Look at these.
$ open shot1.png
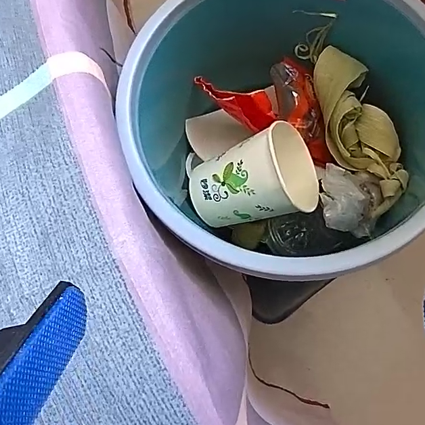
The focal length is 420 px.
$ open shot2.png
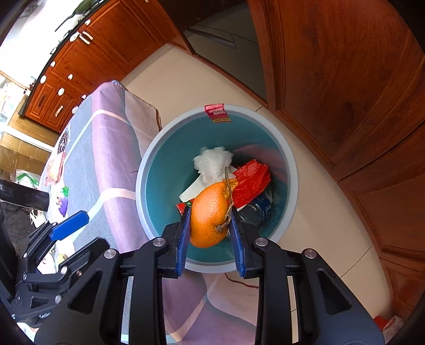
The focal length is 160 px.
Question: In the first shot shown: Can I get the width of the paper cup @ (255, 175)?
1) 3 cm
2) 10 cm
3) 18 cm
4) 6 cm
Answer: 4) 6 cm

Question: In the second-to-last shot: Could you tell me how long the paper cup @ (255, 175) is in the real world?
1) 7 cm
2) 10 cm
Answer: 2) 10 cm

